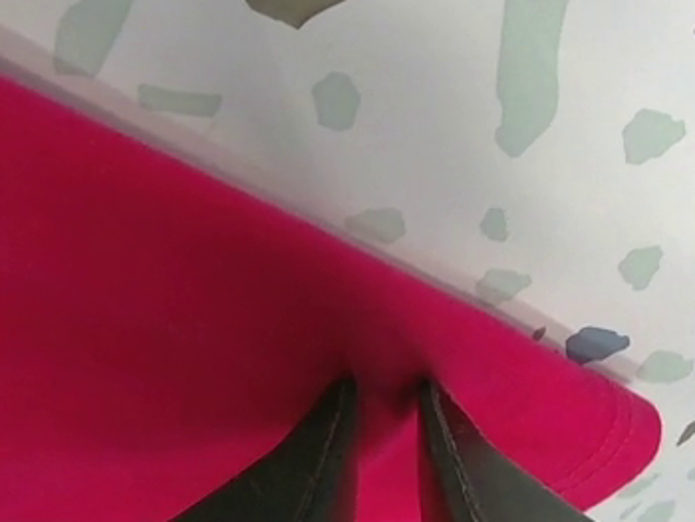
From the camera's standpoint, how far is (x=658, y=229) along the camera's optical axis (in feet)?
0.509

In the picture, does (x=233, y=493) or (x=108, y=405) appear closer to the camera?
(x=233, y=493)

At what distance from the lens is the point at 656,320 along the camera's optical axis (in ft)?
0.575

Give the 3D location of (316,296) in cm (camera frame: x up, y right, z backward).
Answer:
(-0.6, -0.5, -12.8)

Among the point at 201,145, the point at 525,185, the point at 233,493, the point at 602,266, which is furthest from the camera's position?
the point at 602,266

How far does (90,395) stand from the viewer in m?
0.124

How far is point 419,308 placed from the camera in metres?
0.139

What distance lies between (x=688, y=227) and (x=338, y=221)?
0.259ft

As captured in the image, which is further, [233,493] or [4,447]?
[4,447]

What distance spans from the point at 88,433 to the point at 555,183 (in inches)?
3.54

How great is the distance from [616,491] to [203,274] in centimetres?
15.9

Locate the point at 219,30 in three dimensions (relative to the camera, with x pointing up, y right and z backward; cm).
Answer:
(2.9, -1.6, -9.9)

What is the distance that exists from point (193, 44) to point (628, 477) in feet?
0.573

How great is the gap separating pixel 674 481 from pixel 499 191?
0.149 metres

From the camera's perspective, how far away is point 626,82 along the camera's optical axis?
12.8 centimetres

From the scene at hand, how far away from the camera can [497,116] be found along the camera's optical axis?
123 millimetres

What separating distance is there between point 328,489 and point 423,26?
0.063 meters

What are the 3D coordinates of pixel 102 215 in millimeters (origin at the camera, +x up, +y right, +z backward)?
(6, -32, -105)

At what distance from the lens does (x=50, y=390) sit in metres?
0.120

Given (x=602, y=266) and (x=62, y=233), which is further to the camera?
(x=602, y=266)

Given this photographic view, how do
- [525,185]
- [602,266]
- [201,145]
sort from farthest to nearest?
[602,266] > [525,185] > [201,145]

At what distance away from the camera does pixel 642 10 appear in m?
0.121

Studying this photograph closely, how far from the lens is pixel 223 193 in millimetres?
111
